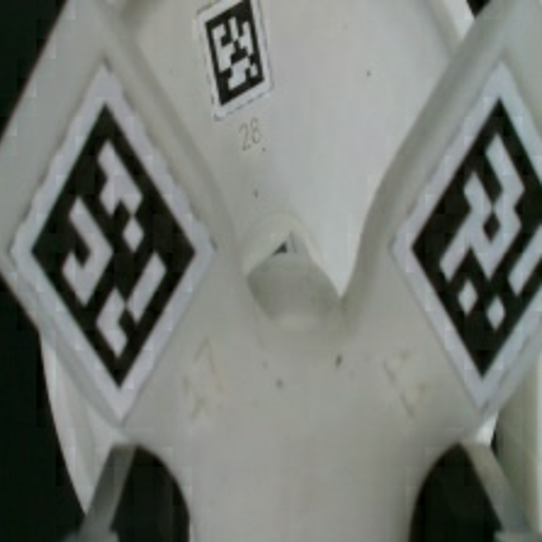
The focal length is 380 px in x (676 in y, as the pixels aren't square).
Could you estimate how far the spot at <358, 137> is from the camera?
0.143 m
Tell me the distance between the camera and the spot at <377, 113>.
0.142 m
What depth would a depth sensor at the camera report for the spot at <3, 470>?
0.188 m
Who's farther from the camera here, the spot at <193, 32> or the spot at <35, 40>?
the spot at <35, 40>
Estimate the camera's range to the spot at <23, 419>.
0.185 m
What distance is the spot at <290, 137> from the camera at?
0.143 m
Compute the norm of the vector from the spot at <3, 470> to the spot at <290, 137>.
0.166 m
